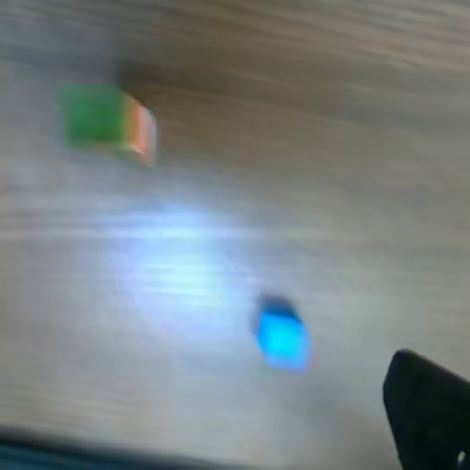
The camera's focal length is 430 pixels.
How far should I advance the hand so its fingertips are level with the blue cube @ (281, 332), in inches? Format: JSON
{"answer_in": 6.5}
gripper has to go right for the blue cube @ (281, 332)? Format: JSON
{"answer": true}
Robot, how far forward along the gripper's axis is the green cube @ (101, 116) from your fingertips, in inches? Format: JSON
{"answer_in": 5.8}
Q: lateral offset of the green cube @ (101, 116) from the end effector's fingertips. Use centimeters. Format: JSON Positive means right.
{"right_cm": -4.0}
